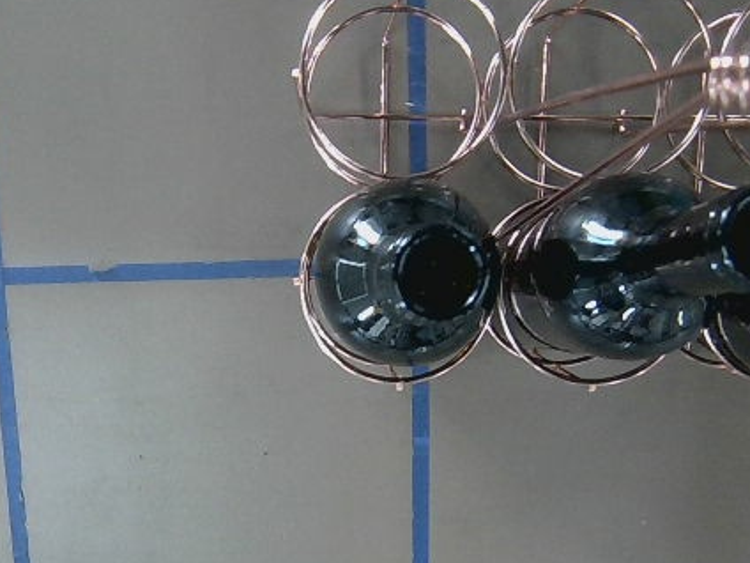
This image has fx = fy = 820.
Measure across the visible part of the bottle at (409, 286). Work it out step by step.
Real size ≈ 7.0 cm
Edge pixels: (387, 184), (426, 365)
Size in the image = √((426 − 387)² + (365 − 184)²) = 185 px
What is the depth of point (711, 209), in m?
0.219
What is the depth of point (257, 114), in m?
0.452
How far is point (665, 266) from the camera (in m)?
0.246
